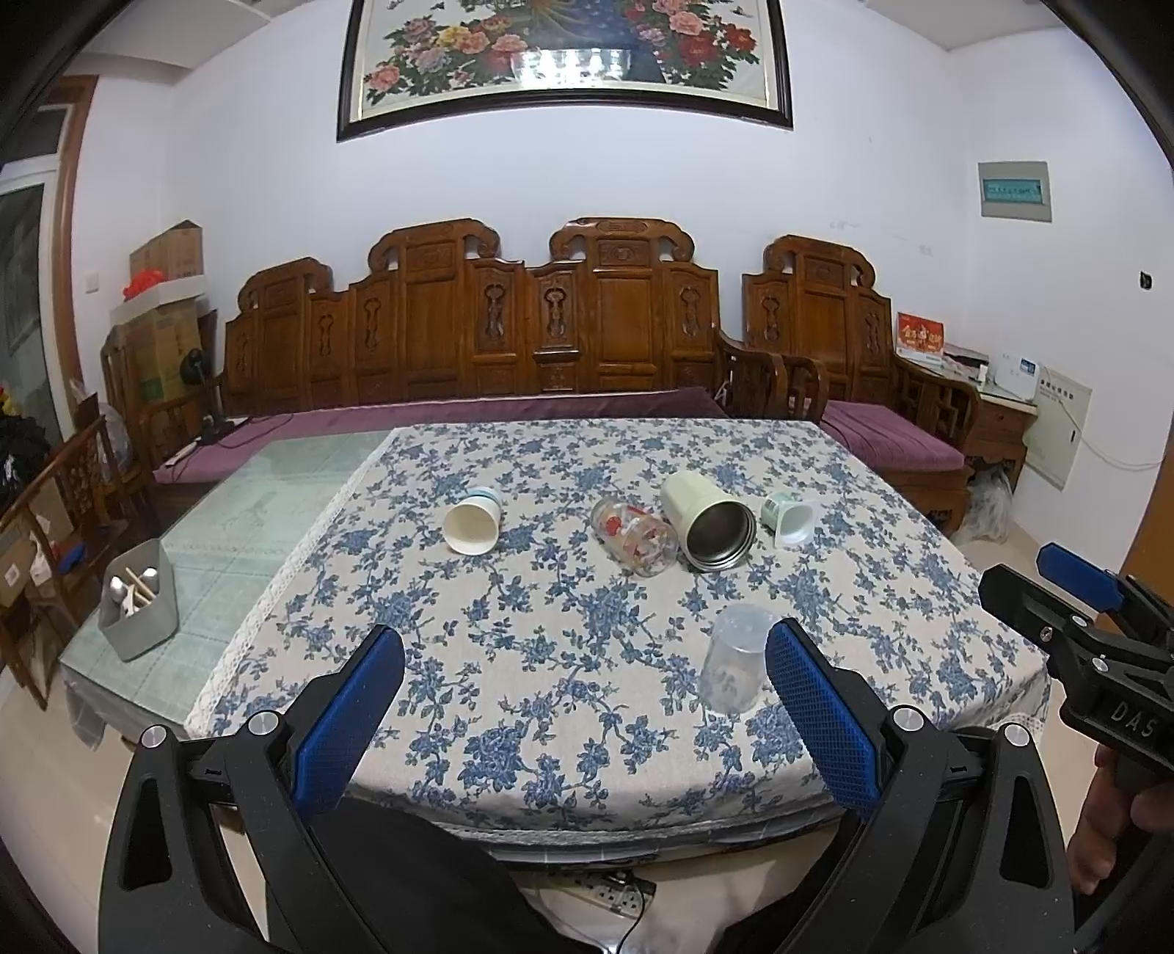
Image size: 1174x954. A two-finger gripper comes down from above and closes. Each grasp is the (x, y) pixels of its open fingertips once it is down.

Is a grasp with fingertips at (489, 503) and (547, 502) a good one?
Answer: No

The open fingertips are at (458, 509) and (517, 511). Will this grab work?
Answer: Yes

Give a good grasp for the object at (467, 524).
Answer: [[438, 526], [504, 528]]

